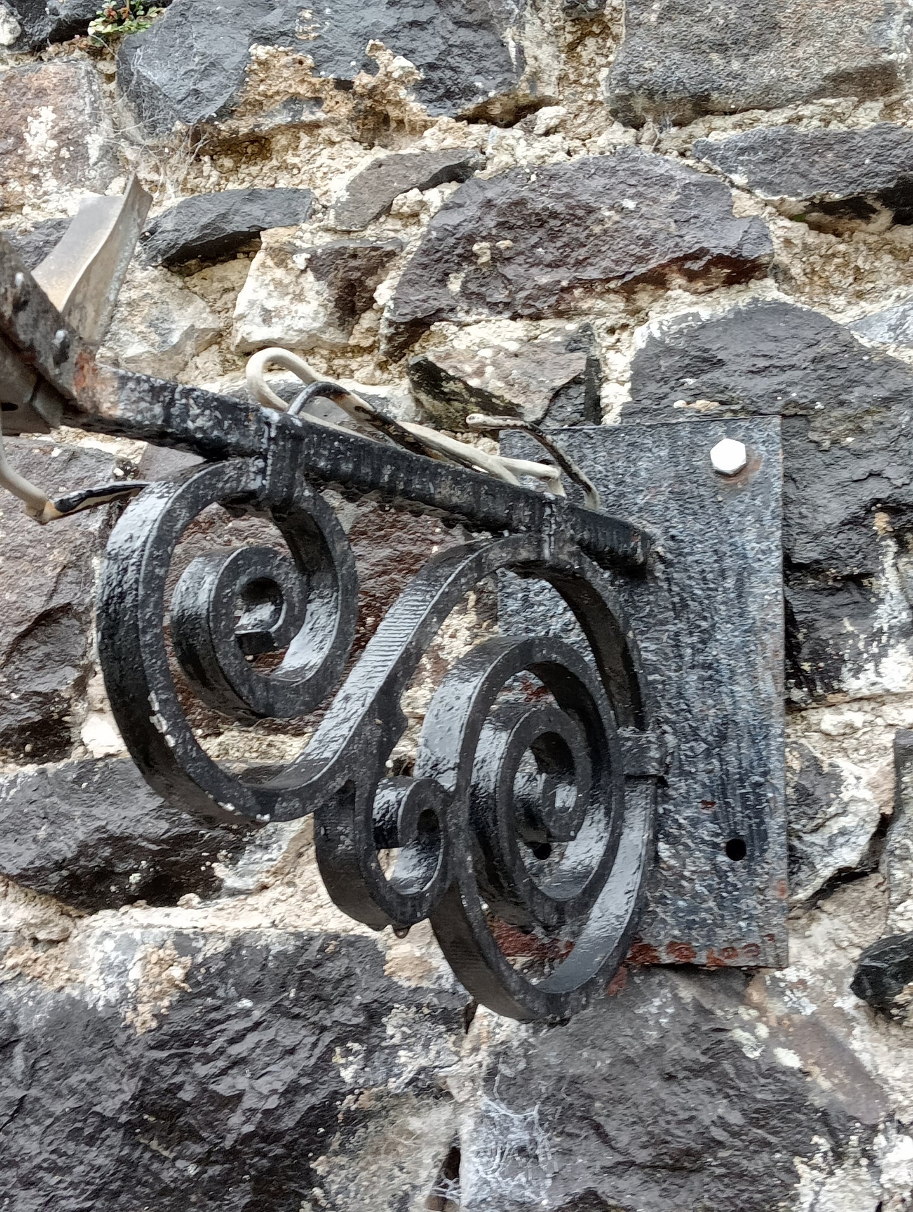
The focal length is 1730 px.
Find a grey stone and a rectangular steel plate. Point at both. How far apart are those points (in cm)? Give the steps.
Grey stone: pixel (568, 239), depth ≈ 89.1 cm
Rectangular steel plate: pixel (699, 672), depth ≈ 82.6 cm
Offset across the image ≈ 22.8 cm
Depth offset = 89.1 - 82.6 = 6.5 cm
Distance = √(offset across the image² + depth offset²) = √(22.8² + 6.5²) = 23.7 cm
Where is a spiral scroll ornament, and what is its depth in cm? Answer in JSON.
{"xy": [483, 755], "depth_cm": 71.1}
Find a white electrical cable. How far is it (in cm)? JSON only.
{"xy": [389, 423], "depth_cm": 69.4}
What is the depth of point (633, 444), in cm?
85.1
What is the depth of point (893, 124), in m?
0.864
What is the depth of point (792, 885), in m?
0.817
